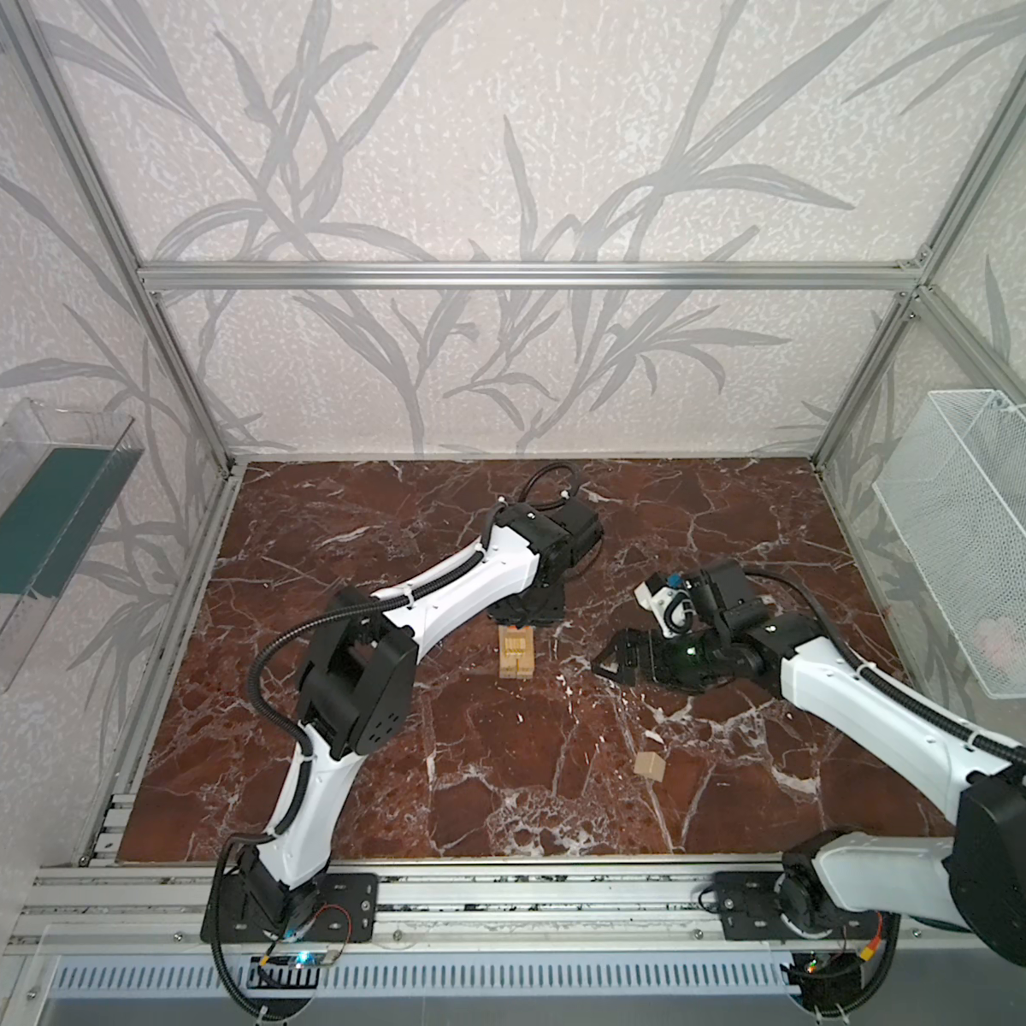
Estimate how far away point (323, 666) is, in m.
0.56
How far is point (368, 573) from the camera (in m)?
1.07
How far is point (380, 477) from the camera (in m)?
1.22
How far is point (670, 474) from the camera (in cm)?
122.7
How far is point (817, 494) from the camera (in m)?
1.19
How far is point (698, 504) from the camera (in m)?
1.18
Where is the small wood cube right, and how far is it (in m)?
(650, 763), 0.850 m
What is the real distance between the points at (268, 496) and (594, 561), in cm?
68.4
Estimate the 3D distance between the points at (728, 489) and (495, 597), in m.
0.73
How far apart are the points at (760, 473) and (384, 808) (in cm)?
90.4
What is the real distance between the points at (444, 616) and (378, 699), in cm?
9.4
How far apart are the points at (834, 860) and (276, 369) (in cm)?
106.8
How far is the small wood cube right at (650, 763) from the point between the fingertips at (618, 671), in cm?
13.4
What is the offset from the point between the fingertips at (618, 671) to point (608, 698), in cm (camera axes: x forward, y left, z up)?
8.4, -0.1, -6.1
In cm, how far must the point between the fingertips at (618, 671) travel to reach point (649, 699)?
12.1
